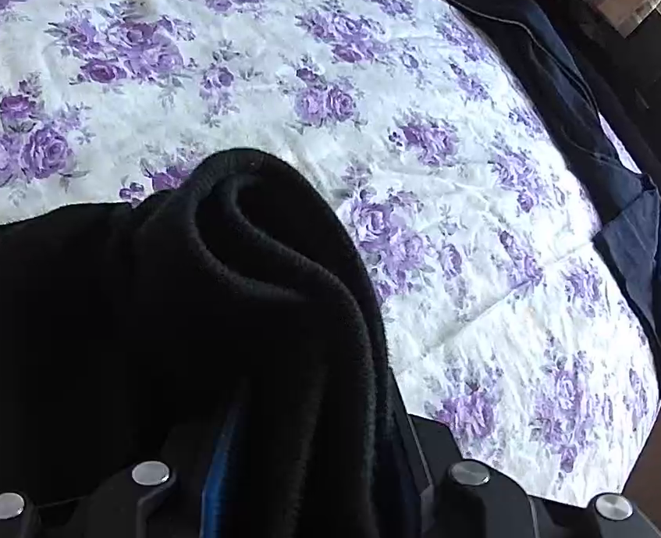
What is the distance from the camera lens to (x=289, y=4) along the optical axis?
0.964 feet

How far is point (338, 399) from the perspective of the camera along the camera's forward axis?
9.1 cm

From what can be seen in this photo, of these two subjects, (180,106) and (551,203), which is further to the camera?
(551,203)

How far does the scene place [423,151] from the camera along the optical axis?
0.949ft

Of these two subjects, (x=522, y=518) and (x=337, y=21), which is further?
(x=337, y=21)

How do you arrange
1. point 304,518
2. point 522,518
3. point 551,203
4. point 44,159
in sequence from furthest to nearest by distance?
point 551,203
point 44,159
point 304,518
point 522,518

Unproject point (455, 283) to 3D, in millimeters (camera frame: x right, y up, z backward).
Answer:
(67, -8, -252)

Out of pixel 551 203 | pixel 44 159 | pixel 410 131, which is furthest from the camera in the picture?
pixel 551 203

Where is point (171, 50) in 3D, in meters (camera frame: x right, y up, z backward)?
(-0.082, 0.114, -0.223)

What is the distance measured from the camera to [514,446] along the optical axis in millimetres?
224

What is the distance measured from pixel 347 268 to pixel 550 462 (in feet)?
0.651

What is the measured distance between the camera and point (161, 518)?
0.067 meters

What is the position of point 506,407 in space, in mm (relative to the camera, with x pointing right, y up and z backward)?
(92, -72, -232)

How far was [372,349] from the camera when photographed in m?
0.098

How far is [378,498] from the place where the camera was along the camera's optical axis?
0.085 metres

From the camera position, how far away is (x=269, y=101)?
0.792ft

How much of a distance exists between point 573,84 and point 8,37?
1.666 ft

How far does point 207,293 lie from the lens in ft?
0.322

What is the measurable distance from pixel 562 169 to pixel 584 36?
49.2 centimetres

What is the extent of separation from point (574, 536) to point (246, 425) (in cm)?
6.8

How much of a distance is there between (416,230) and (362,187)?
1.47 inches

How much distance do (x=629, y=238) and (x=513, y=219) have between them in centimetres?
16.3

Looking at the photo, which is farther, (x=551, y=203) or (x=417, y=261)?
(x=551, y=203)
